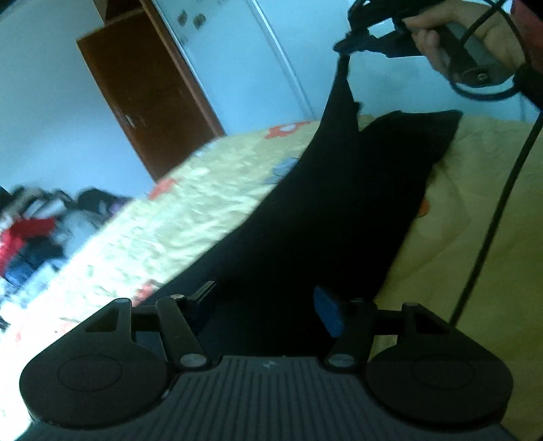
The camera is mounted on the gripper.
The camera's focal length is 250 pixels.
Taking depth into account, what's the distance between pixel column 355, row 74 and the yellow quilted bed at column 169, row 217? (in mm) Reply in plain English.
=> The Euclidean distance from pixel column 355, row 74 to the yellow quilted bed at column 169, row 217 measures 656 mm.
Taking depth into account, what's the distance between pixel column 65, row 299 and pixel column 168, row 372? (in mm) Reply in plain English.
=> The Euclidean distance from pixel column 65, row 299 to pixel column 168, row 372 measures 461 mm.
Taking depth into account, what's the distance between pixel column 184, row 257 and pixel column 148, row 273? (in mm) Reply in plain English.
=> The Euclidean distance from pixel column 184, row 257 to pixel column 148, row 273 measures 59 mm.
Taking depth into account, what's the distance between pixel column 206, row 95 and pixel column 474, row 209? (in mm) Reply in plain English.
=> The Euclidean distance from pixel column 206, row 95 to pixel column 474, row 209 measures 1515 mm.
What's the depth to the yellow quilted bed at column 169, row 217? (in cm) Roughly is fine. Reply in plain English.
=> The estimated depth of the yellow quilted bed at column 169, row 217 from the camera is 38 cm.
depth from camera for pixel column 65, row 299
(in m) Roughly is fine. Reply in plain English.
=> From the viewpoint of this photo, pixel column 65, row 299 is 0.34 m away.
